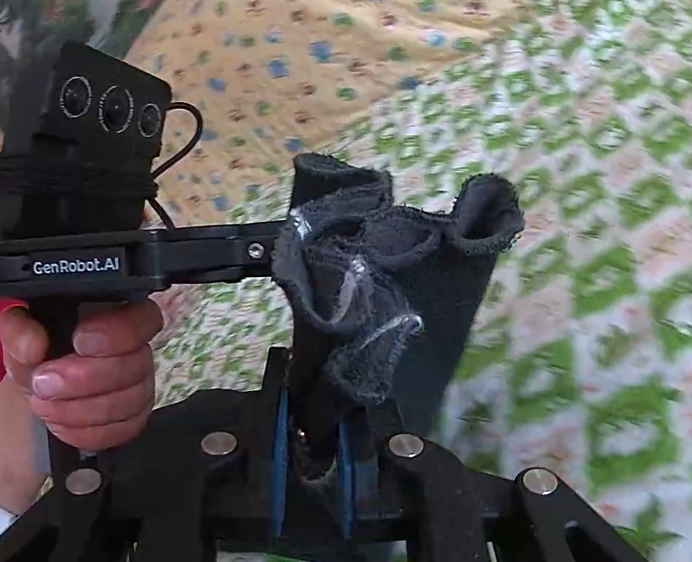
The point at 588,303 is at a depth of 21 cm.
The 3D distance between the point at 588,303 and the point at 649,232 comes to 6 cm.
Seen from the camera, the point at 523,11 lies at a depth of 48 cm.
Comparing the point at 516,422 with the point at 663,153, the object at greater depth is the point at 663,153.
